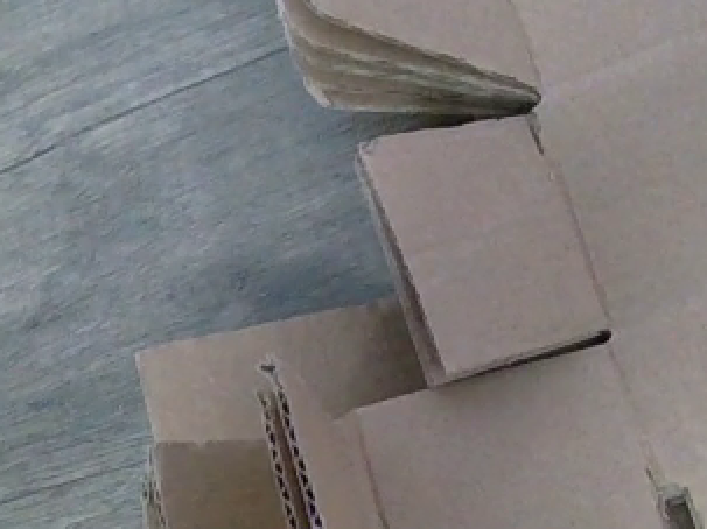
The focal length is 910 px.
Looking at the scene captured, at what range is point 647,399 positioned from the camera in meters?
0.164

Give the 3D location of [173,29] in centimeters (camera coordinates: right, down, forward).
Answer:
(-4.5, -5.9, 23.3)

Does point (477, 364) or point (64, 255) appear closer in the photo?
point (477, 364)

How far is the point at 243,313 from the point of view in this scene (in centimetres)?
20.7

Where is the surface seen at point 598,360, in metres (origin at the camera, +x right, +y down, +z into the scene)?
(0.045, 0.018, 0.167)

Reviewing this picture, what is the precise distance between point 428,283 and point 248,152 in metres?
0.076

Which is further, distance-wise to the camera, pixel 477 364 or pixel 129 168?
pixel 129 168

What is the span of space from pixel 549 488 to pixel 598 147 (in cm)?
6.4

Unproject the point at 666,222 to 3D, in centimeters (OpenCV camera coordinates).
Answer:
(5.8, -0.8, 16.8)

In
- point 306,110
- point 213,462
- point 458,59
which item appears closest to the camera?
point 213,462

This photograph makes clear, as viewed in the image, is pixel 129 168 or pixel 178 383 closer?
pixel 178 383

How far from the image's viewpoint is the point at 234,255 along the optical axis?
21.2 cm

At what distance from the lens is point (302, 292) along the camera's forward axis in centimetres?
20.5

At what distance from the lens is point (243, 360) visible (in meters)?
0.184

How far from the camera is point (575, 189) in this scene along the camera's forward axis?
0.173 metres

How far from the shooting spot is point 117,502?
0.670 ft

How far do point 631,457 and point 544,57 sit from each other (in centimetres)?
7.8

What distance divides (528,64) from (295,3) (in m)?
0.046

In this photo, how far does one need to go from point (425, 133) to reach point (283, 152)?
0.053 metres

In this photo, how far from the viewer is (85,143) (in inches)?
9.13

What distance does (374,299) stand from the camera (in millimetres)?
199

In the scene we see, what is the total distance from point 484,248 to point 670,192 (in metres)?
0.037

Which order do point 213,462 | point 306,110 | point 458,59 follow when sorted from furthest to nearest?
point 306,110, point 458,59, point 213,462
